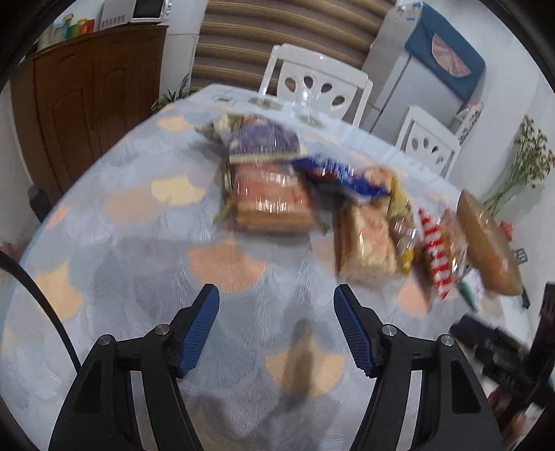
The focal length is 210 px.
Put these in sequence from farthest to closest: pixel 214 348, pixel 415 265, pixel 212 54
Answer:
pixel 212 54
pixel 415 265
pixel 214 348

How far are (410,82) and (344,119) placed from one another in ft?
1.983

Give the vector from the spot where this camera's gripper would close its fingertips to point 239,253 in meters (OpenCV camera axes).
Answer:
(-0.027, -0.019, 0.030)

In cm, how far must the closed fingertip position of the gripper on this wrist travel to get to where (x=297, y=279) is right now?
3.5

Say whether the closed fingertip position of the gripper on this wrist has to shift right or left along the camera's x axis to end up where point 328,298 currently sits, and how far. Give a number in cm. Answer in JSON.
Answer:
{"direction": "right", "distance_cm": 4.2}

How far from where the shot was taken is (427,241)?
0.633ft

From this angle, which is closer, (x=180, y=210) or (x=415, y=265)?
(x=180, y=210)

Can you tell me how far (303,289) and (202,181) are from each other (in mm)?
137

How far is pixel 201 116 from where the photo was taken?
28.7 centimetres

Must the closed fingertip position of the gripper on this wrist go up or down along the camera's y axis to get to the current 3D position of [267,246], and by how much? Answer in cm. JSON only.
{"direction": "up", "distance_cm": 2.4}

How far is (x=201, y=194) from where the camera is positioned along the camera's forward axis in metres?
0.186

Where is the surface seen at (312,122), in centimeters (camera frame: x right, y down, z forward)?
(8.3, -24.9, 43.3)

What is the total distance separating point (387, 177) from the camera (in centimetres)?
26.4

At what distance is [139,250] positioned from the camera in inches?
5.28

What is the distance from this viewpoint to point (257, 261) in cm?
16.0

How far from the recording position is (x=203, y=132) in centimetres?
21.1

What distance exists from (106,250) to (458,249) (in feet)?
1.110

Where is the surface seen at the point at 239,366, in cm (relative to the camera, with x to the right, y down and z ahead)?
(-2.2, 8.1, 11.0)

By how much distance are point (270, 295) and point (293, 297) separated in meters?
0.017

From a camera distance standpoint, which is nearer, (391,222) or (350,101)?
(391,222)

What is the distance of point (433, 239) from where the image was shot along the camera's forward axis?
0.614 ft

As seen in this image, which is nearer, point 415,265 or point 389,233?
point 389,233

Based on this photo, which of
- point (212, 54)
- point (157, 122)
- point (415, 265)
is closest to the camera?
point (415, 265)

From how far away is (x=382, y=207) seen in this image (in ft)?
0.659

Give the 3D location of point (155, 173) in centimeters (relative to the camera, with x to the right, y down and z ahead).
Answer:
(-12.0, -5.9, 18.6)

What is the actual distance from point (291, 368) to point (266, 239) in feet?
0.336

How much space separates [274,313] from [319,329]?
35mm
